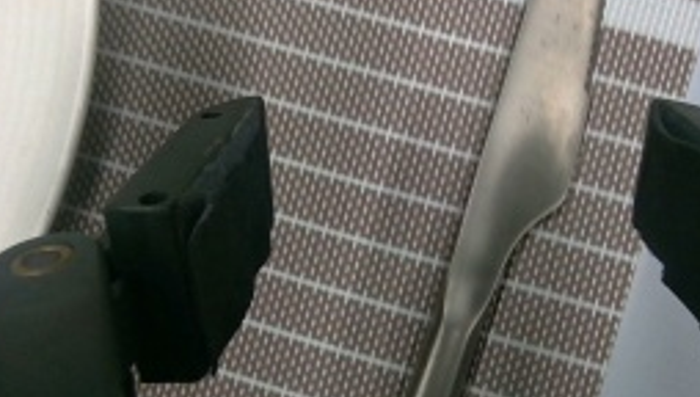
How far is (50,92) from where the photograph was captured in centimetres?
12.3

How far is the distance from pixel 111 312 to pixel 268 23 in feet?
0.31

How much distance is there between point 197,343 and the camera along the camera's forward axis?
79mm

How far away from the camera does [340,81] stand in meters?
0.14

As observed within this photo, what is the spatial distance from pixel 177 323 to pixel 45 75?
0.07m

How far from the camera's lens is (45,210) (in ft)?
0.38

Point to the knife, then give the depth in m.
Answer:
(547, 108), 0.133 m

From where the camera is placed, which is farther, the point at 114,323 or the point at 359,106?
the point at 359,106

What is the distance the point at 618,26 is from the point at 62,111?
4.75 inches

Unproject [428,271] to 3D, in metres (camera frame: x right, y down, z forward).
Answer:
(0.019, 0.017, 0.140)

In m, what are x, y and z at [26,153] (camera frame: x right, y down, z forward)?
(-0.064, -0.009, 0.127)

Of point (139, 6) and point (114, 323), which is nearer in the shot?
point (114, 323)

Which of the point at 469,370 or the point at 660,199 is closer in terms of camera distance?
the point at 660,199

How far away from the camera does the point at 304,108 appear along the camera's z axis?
14.4 centimetres

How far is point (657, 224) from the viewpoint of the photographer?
0.301 feet

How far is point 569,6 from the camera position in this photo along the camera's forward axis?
0.432ft

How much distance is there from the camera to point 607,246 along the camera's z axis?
0.439 feet

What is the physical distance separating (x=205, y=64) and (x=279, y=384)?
3.08 inches
